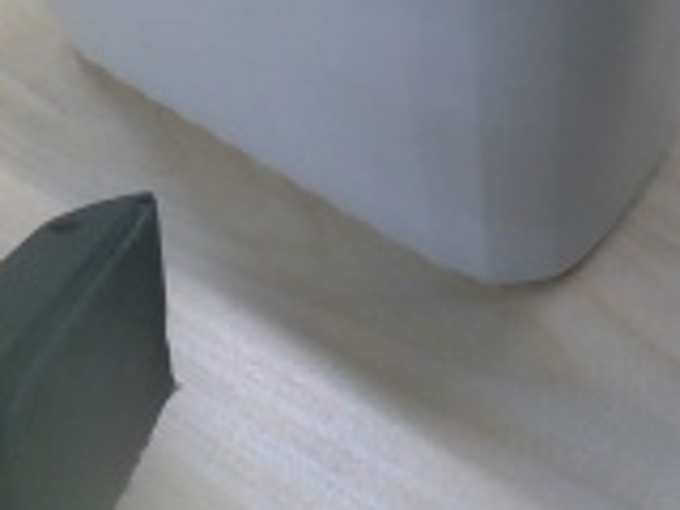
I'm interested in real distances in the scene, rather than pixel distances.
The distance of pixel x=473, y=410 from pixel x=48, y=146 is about 11.4 cm.
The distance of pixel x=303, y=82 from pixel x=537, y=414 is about 7.0 cm.
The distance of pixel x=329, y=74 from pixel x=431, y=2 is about 3.3 cm.
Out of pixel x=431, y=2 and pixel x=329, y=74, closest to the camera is pixel x=431, y=2.
